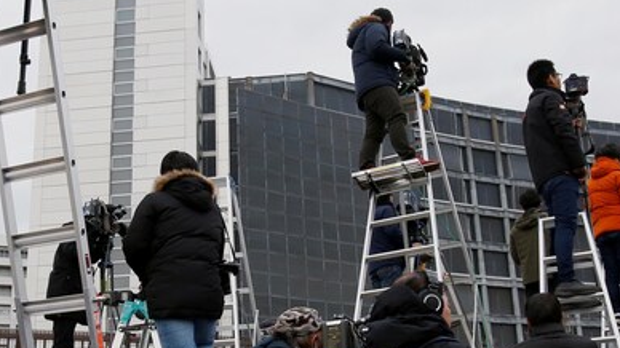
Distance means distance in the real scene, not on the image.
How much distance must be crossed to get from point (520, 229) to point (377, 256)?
2217 mm

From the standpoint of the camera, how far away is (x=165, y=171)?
18.5 ft

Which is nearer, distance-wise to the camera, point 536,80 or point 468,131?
point 536,80

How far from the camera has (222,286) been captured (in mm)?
5212

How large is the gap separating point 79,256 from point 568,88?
19.1 feet

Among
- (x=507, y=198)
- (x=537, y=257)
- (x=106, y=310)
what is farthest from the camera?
(x=507, y=198)

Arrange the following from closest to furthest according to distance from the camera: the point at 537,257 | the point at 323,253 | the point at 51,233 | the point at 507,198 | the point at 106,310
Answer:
the point at 51,233 < the point at 106,310 < the point at 537,257 < the point at 323,253 < the point at 507,198

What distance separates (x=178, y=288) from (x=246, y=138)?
126 feet

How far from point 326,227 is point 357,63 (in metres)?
35.0

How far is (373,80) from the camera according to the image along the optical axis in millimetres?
7655

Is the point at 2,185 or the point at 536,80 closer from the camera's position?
the point at 2,185

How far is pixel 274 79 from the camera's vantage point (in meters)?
47.5

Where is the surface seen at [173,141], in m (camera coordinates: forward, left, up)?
(45.43, 7.73, 1.84)

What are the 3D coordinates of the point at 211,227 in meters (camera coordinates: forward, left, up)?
(5.22, 0.64, -0.35)

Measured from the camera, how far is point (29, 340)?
14.0 ft

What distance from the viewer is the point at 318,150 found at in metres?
44.7

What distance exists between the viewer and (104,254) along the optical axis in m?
6.19

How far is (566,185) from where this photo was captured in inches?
294

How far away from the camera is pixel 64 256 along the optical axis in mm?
6138

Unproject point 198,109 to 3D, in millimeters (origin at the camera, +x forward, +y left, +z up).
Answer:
(46172, 6385, 3679)

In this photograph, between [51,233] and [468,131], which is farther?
[468,131]

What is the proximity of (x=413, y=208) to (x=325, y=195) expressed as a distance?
35.2 m

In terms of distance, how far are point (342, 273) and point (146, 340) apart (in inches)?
1416
